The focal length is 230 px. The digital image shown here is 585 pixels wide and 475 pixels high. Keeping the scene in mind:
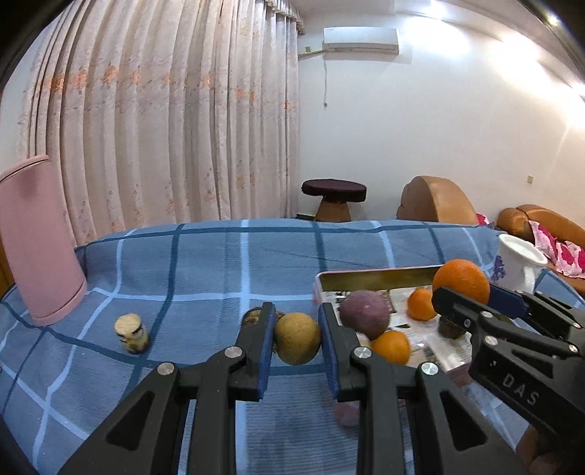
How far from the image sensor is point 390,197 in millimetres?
2313

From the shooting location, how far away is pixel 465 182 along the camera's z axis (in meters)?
1.875

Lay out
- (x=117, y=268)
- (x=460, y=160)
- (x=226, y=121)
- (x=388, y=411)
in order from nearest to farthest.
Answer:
(x=388, y=411), (x=117, y=268), (x=226, y=121), (x=460, y=160)

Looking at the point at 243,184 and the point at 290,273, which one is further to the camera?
the point at 243,184

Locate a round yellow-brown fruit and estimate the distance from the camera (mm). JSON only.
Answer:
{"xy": [298, 343], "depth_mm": 101}

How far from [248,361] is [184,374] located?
2.6 cm

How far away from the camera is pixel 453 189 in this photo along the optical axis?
3.660 feet

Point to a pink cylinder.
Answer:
[40,241]

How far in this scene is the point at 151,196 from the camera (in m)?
0.957

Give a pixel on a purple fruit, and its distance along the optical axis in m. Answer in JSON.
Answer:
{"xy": [364, 312], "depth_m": 0.183}

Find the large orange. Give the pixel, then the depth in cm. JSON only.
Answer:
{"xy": [461, 281], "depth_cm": 11.6}

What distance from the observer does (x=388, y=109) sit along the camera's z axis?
1.871m

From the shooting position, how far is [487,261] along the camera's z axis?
12.51 inches

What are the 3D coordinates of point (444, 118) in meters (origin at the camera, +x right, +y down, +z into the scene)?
(1.578, -1.405, 1.664)

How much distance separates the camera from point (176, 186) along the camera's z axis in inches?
42.81

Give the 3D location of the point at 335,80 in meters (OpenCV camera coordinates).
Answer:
(0.448, -1.873, 1.908)

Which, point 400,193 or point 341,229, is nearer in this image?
point 341,229

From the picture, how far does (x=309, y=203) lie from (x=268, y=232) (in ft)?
7.836

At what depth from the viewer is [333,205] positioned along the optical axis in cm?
204.3

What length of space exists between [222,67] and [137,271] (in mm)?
1448

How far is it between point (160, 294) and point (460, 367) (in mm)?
334
